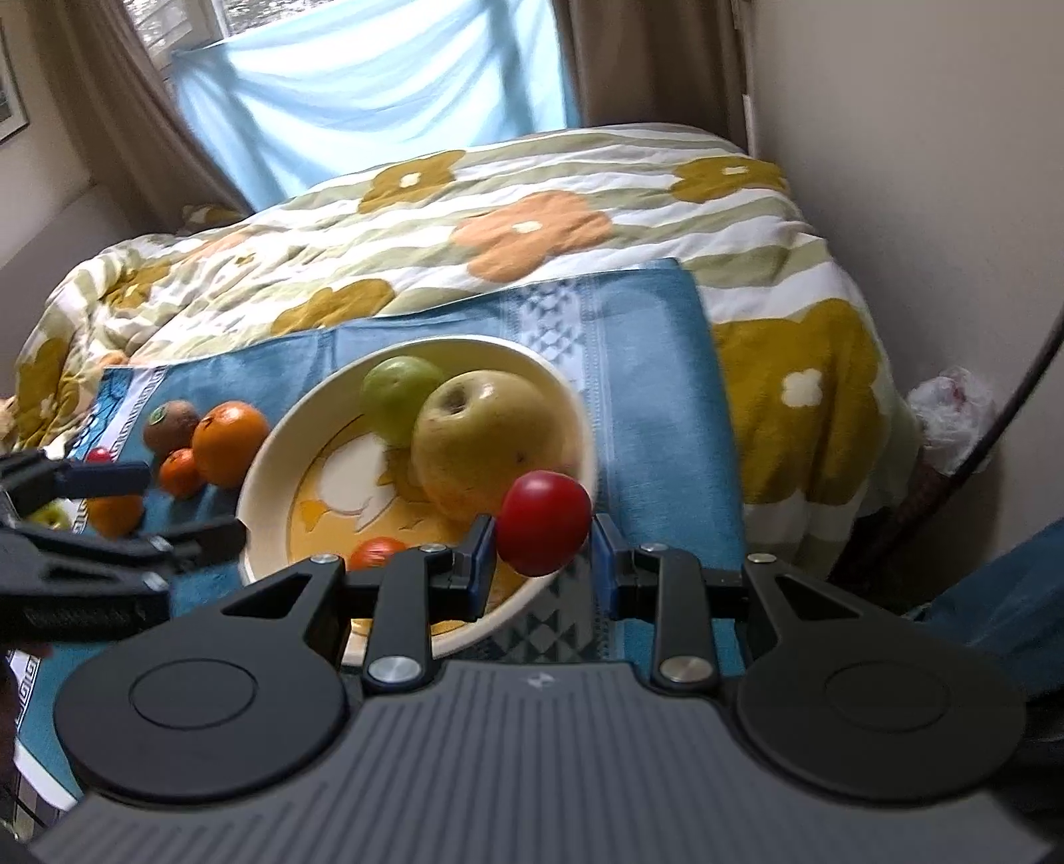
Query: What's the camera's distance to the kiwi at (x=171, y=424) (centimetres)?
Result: 32.4 centimetres
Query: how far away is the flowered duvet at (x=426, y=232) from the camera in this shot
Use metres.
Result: 0.910 metres
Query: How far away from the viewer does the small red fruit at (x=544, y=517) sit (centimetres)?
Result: 13.6 centimetres
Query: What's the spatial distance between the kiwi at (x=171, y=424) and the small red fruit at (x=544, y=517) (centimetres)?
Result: 35.4 centimetres
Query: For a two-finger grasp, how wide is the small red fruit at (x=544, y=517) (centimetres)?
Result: 2.6 centimetres
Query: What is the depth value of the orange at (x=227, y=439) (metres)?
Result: 0.279 metres
